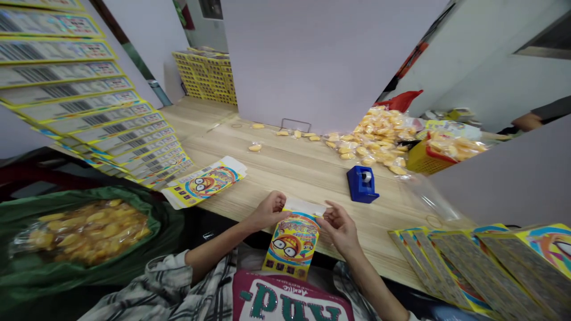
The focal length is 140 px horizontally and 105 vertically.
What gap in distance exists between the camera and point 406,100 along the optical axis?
1022mm

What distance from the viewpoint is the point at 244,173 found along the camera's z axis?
1.616ft

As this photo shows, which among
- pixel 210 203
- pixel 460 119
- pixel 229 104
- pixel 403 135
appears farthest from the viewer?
pixel 460 119

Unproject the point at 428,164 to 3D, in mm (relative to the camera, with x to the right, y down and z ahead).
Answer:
(563, 21, 540)

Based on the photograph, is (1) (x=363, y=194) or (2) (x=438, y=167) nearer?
(1) (x=363, y=194)

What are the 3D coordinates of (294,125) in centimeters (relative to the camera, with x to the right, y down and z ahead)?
(5.4, -23.1, 69.8)

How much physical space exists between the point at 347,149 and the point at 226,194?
532 millimetres

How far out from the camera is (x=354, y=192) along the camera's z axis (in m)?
0.455

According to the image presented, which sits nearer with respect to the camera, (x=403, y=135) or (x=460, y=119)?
(x=403, y=135)

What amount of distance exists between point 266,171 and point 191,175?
246 mm

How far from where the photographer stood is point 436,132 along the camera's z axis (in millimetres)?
544

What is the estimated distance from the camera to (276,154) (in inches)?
22.86

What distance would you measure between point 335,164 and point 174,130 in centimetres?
56.1

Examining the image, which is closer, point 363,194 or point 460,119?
point 363,194

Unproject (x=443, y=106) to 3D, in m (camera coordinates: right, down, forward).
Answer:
(1.679, -0.751, 1.467)

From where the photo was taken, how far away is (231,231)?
284mm

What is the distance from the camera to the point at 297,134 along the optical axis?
0.688 meters

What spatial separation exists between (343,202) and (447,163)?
425 millimetres

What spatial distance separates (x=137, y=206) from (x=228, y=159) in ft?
1.851

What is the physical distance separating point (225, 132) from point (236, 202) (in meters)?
0.449

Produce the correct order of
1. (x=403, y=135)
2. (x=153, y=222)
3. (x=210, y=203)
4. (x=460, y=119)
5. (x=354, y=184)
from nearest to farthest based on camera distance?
(x=210, y=203), (x=354, y=184), (x=153, y=222), (x=403, y=135), (x=460, y=119)

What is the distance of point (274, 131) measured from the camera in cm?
69.5

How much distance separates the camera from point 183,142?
1.965 ft
